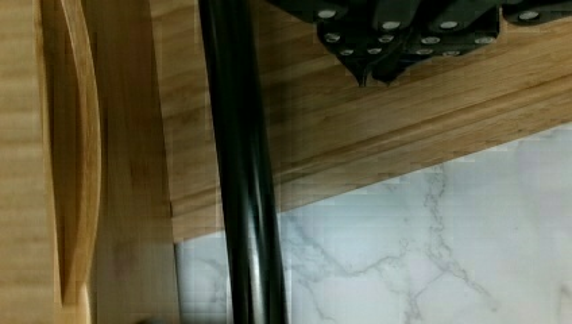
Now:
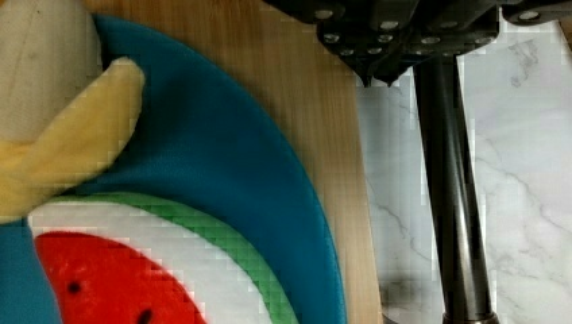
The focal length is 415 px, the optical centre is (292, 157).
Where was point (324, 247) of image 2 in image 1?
out of view
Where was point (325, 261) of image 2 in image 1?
out of view
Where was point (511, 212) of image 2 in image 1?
out of view
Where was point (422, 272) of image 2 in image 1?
out of view
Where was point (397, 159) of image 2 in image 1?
out of view
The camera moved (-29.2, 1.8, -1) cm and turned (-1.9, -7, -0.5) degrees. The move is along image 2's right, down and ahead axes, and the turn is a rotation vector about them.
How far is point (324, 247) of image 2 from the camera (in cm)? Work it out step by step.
In image 1: out of view, so can't triangulate
Depth by eye ≈ 14.8 cm
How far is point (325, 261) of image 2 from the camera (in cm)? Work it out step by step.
In image 1: out of view, so can't triangulate
Depth by eye ≈ 14.8 cm
